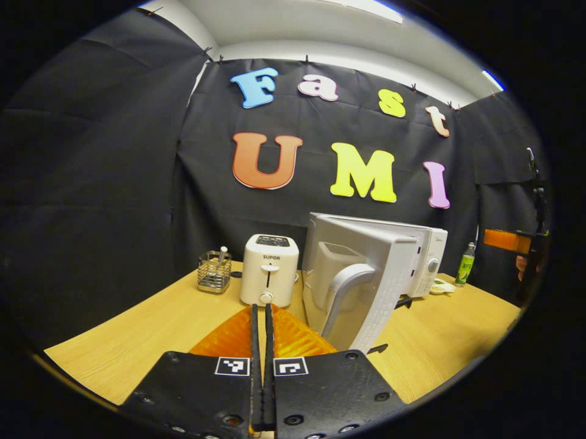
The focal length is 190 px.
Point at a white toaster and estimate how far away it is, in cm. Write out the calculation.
Pixel: (270, 250)
Edge pixels: (243, 268), (296, 274)
Apparent size = √((296 - 243)² + (274 - 268)²) = 53 px
Actual size ≈ 11.6 cm
Distance from the camera = focal length · actual size / apparent size = 190 · 11.6 / 53 = 41.6 cm
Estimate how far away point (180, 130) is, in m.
0.819
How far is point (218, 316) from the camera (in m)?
0.346
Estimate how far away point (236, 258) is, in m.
0.853
